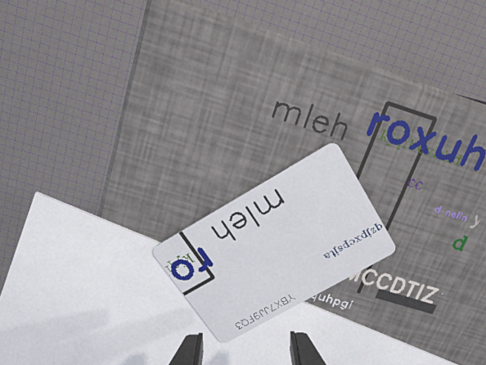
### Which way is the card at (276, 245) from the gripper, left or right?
Right.

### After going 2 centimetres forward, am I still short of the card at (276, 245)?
Yes.

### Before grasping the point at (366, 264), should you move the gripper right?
Yes.

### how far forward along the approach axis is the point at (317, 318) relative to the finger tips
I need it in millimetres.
About 38 millimetres.

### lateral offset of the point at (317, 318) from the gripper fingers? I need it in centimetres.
Right by 3.1 centimetres.

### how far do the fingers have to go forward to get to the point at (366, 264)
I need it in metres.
About 0.037 metres.

